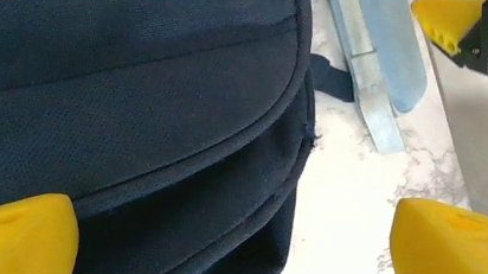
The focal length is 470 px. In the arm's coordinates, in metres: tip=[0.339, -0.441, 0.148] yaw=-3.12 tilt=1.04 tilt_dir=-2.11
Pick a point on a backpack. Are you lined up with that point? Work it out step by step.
Backpack: pixel (81, 10)
Going straight down, the gripper lands at: (136, 219)
Offset right in the picture: about -0.024 m
Offset up in the picture: about 0.051 m
Picture right, in the arm's axes = (cos(yaw), sin(yaw)) = (cos(-3.12), sin(-3.12)) = (-1.000, -0.022)
Picture up, in the arm's axes = (-sin(yaw), cos(yaw)) = (0.022, -1.000)
Move = offset right * picture right + offset up * picture up = -0.024 * (-1.000, -0.022) + 0.051 * (0.022, -1.000) = (0.025, -0.050) m
New position = tip + move = (0.339, -0.441) + (0.025, -0.050) = (0.364, -0.491) m
Distance to move = sqrt(0.025^2 + (-0.050)^2) = 0.056 m
Lined up (within 0.02 m)? 0.056 >= 0.02, so no
